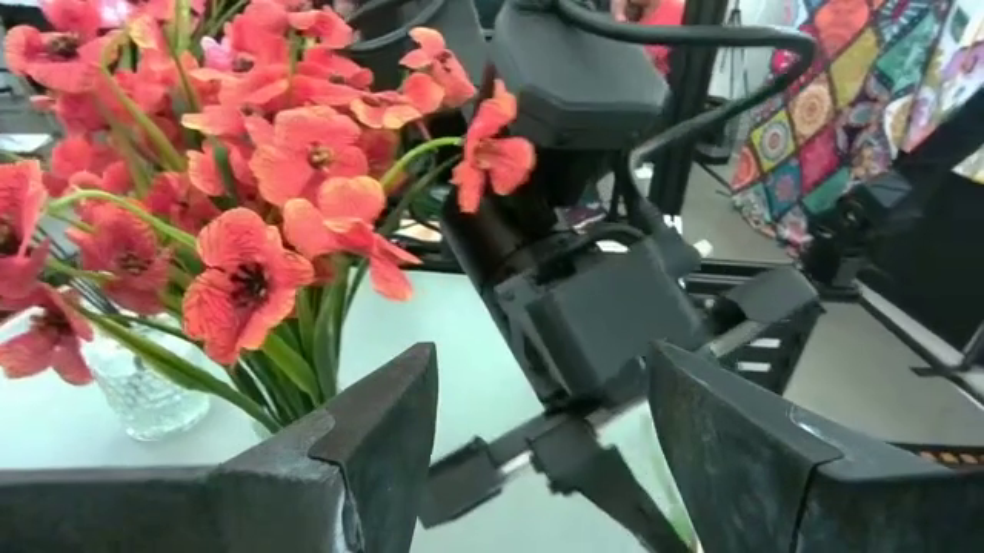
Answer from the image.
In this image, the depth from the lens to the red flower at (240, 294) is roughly 0.125 m.
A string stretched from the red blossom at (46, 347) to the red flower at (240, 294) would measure 0.065 m.
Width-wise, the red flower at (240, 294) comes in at 0.031 m.
